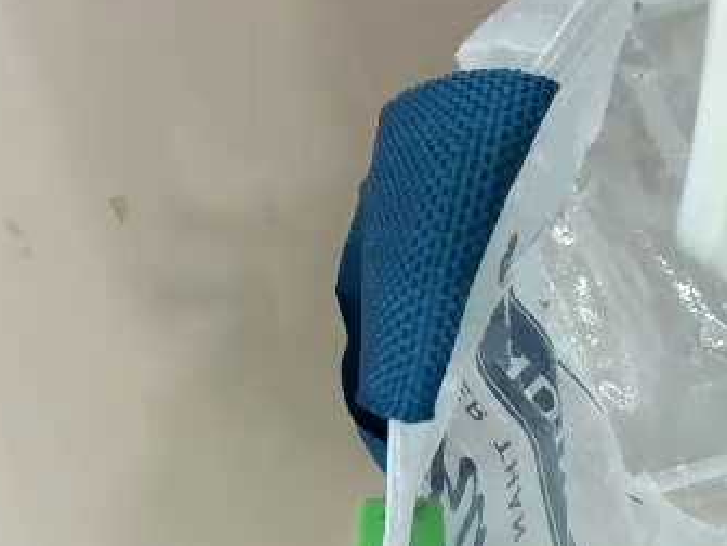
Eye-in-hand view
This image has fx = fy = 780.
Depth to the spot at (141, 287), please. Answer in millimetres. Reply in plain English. The camera sees the spot at (141, 287) at a depth of 372 mm.
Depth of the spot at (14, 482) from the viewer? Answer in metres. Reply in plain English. Looking through the camera, the spot at (14, 482) is about 0.376 m away.
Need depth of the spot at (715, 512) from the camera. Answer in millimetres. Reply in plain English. The distance from the camera to the spot at (715, 512) is 305 mm.
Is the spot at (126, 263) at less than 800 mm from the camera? yes
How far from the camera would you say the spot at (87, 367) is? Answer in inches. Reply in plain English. The camera sees the spot at (87, 367) at a depth of 14.7 in.
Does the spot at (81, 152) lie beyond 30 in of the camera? no
